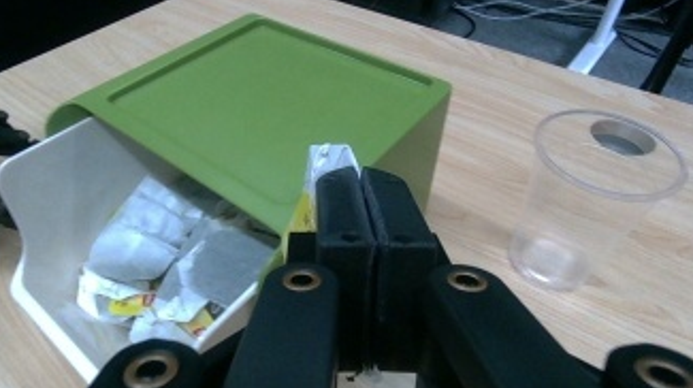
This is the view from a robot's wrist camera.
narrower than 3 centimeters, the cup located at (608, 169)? no
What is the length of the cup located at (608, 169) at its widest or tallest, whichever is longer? 10.3 centimeters
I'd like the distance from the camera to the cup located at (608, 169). 26.5 centimeters
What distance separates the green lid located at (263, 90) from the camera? 22.7 centimeters
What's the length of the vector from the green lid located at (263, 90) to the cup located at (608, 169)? 20.2 centimeters
